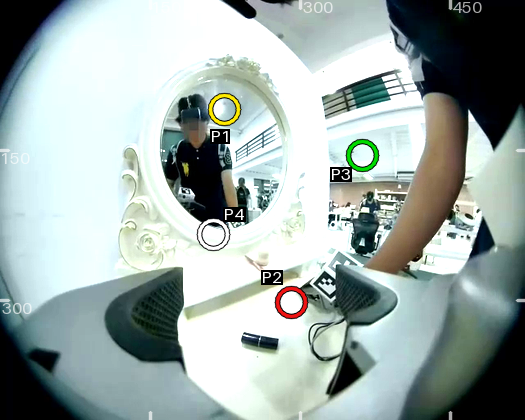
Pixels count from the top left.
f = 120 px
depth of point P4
332 millimetres.
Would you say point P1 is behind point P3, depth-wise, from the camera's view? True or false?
False.
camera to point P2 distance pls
312 millimetres.
